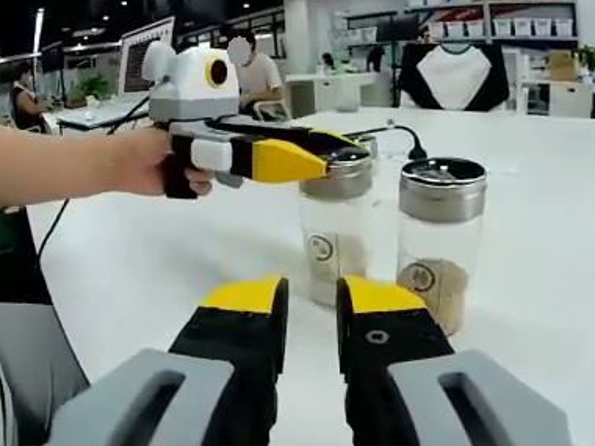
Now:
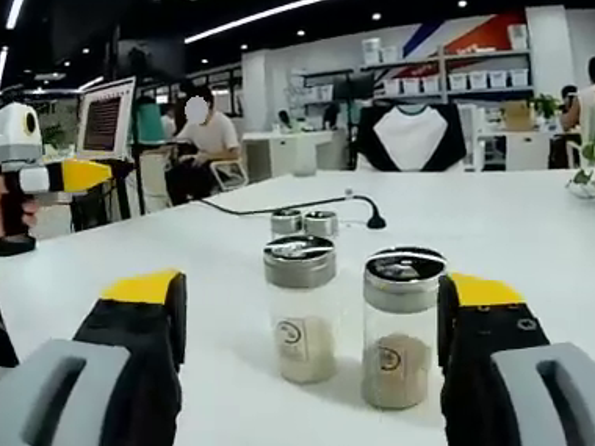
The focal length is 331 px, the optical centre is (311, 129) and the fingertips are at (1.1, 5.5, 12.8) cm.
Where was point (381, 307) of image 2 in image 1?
[415, 215]
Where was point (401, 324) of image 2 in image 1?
[437, 238]
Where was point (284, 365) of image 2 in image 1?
[315, 286]
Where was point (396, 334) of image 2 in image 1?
[431, 257]
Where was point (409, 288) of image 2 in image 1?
[446, 194]
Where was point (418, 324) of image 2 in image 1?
[455, 239]
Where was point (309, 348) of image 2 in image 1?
[341, 265]
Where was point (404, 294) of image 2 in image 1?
[441, 201]
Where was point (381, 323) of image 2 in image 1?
[415, 234]
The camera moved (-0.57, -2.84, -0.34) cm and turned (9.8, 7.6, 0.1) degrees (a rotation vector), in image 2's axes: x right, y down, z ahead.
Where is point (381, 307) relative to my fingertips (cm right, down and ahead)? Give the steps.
Same point in image 1: (415, 215)
Lens distortion: too large to triangulate
Depth by eye ≈ 17.4 cm
Right of the camera ≈ 4.2 cm
Down from the camera ≈ 10.6 cm
Offset = (right, down, depth) − fingertips = (4.2, 10.6, 17.4) − (1.1, 5.5, 12.8) = (3.1, 5.1, 4.6) cm
Is that point where the fingertips would close? no
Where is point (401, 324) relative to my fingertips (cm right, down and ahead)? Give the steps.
Same point in image 1: (437, 238)
Lens distortion: too large to triangulate
Depth by eye ≈ 17.0 cm
Right of the camera ≈ 5.5 cm
Down from the camera ≈ 11.8 cm
Offset = (right, down, depth) − fingertips = (5.5, 11.8, 17.0) − (1.1, 5.5, 12.8) = (4.4, 6.3, 4.2) cm
Is that point where the fingertips would close? no
